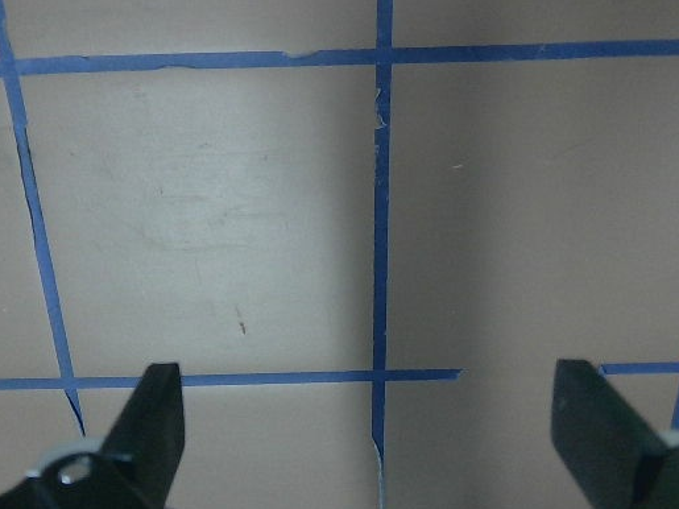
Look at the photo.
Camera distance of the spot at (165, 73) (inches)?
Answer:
15.2
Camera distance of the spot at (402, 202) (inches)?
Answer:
16.8
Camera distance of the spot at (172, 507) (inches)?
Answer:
20.7
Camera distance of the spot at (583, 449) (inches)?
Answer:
5.1
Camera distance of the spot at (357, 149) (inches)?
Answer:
16.1
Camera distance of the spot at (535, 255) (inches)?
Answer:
17.5
